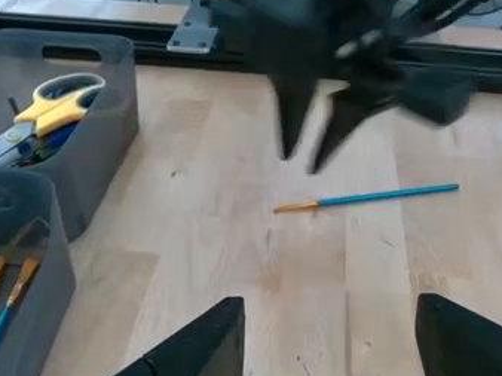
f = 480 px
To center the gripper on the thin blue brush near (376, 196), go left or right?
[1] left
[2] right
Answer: 2
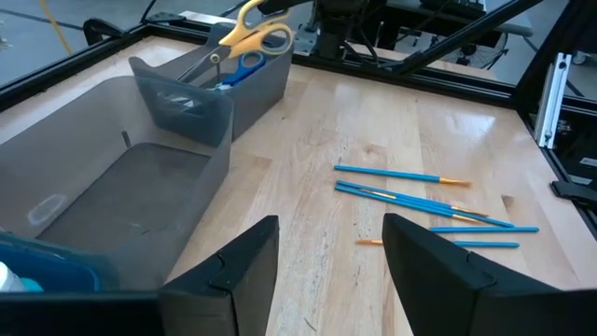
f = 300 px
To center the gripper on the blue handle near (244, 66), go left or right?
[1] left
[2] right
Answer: 1
